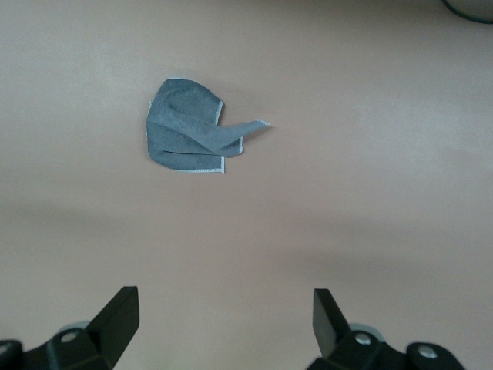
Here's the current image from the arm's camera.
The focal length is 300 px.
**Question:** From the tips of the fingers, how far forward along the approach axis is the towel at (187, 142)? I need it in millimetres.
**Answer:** That'd be 394 millimetres.

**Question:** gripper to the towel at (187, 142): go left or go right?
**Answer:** Confirmed: left.

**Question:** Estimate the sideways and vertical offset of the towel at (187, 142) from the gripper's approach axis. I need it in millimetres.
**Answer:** Go 96 millimetres left and 95 millimetres up.

